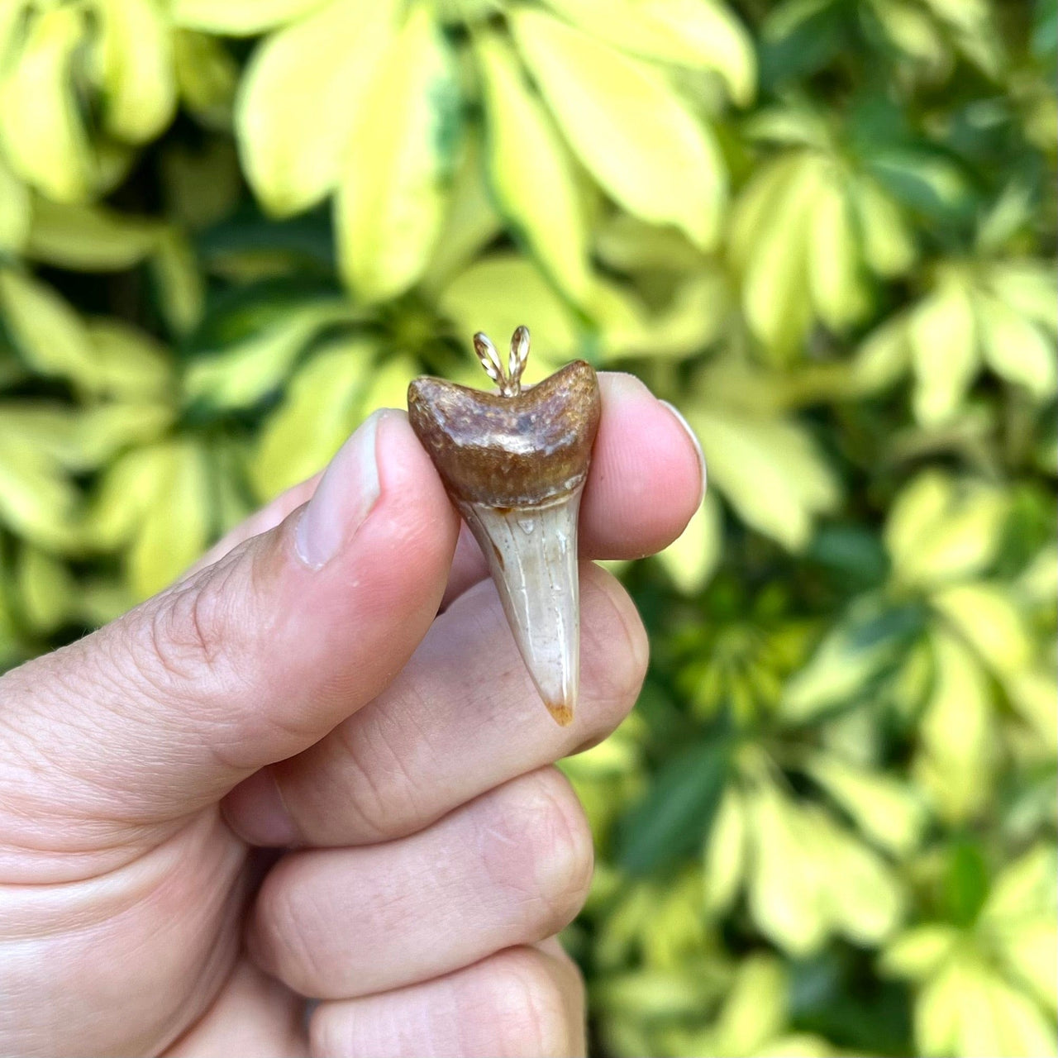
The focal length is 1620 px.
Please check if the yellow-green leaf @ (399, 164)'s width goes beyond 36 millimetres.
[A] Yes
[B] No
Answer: B
